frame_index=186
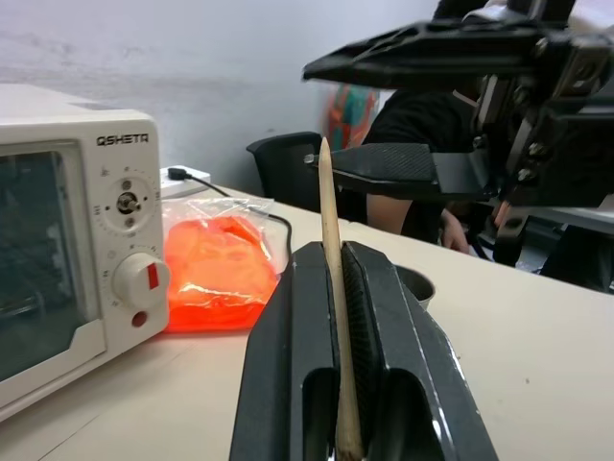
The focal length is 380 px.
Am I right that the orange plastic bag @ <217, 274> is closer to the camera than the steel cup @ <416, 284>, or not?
No.

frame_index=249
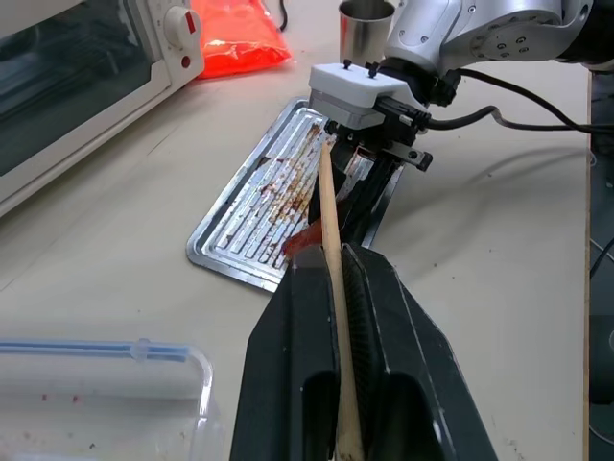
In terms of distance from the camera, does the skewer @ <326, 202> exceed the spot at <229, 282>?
No.

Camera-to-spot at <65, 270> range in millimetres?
293 millimeters.

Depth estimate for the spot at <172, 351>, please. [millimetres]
209 millimeters.

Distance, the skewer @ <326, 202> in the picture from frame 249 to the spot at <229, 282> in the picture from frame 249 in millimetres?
177 millimeters.

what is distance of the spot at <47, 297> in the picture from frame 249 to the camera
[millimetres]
279 millimeters.

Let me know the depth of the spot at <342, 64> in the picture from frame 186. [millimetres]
121 millimeters.

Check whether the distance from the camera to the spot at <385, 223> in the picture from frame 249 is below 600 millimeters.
Yes.

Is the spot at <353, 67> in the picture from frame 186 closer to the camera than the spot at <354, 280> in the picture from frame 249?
No.

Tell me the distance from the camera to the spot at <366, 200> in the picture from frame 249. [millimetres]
285 millimeters.

